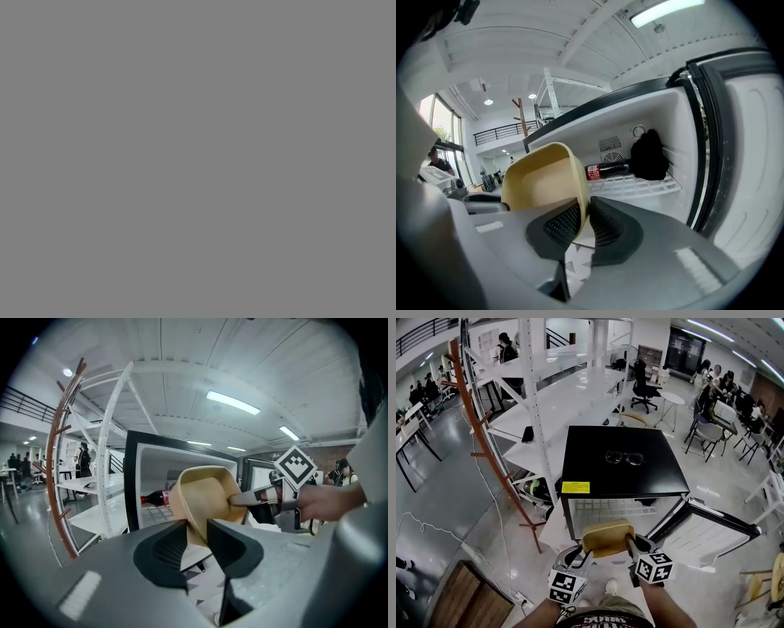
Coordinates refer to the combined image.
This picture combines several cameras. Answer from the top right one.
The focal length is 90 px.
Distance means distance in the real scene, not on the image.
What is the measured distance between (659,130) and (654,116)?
4.9 centimetres

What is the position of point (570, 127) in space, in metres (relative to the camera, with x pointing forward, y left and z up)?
(0.180, 0.037, 0.052)

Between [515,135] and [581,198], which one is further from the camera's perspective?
[515,135]

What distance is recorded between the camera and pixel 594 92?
47.90 inches

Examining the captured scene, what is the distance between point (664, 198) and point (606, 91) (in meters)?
1.492

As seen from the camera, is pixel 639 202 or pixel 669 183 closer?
pixel 669 183

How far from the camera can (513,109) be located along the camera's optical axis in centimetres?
456.0

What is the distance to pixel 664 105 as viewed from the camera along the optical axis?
0.141 meters

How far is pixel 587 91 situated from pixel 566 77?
1040 mm

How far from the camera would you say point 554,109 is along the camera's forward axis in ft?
2.312

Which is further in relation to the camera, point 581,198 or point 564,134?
point 564,134

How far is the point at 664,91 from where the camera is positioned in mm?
103

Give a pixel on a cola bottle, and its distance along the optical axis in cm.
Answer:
(605, 170), 31.5 cm

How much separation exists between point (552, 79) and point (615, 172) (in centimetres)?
95.6

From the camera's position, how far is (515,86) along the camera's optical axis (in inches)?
104.74

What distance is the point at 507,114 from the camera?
440.7 centimetres

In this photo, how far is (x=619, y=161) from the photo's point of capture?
1.032 ft

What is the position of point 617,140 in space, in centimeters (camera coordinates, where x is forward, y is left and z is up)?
(34.5, -11.0, 4.7)
